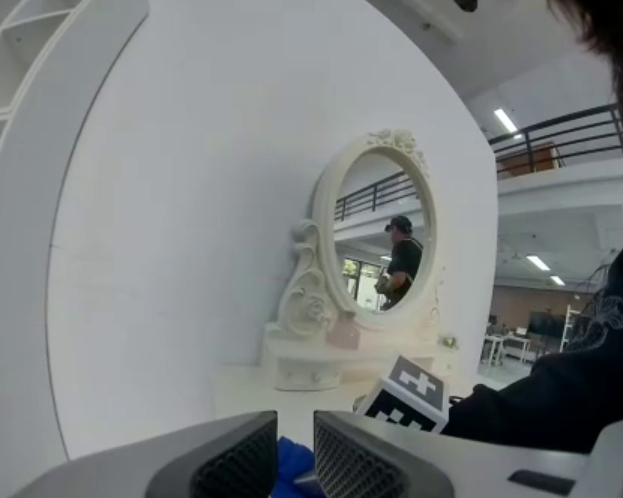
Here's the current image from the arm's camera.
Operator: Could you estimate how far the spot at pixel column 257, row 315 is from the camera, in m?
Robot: 0.594 metres
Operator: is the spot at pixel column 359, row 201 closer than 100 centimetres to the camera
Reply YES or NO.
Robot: YES
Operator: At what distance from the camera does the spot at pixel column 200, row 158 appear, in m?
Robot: 0.577 metres
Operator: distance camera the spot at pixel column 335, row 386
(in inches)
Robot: 19.4 inches
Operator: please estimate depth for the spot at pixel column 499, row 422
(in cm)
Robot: 12.3 centimetres
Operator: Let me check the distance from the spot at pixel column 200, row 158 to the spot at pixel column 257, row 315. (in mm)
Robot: 462 millimetres
